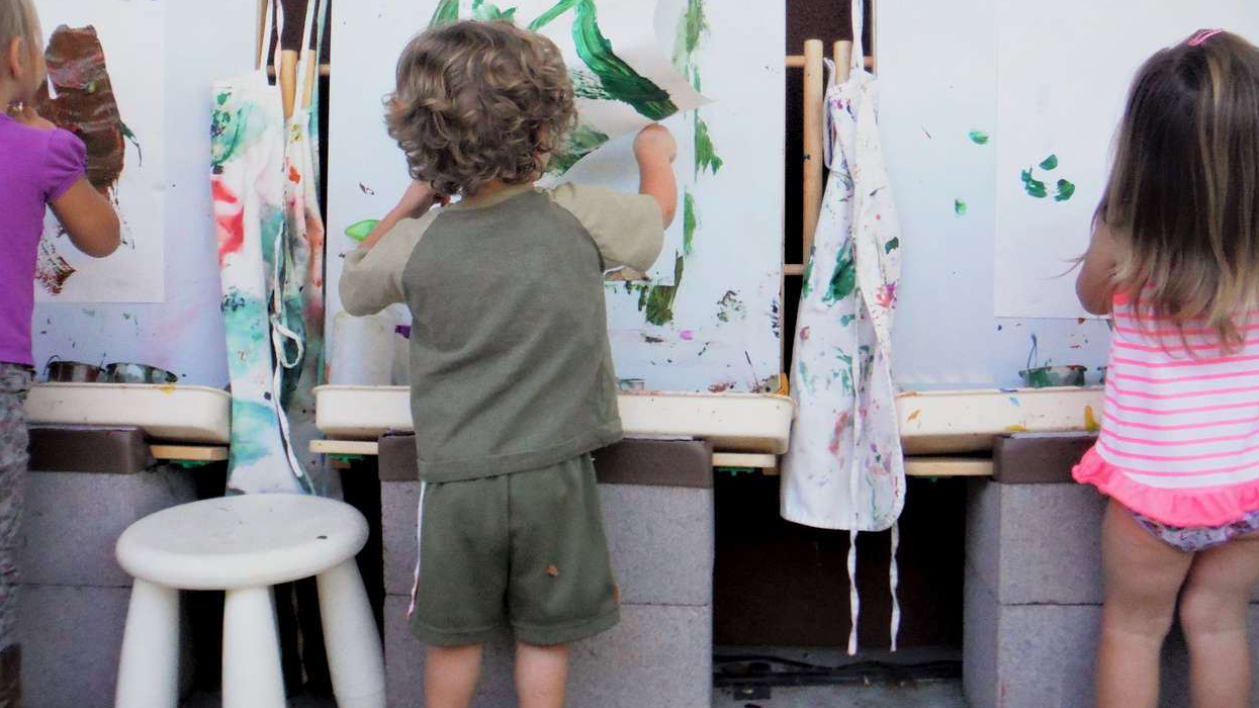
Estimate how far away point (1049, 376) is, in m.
1.646
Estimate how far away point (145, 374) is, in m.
1.731
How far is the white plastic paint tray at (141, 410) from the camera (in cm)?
160.4
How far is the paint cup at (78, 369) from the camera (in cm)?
170.9
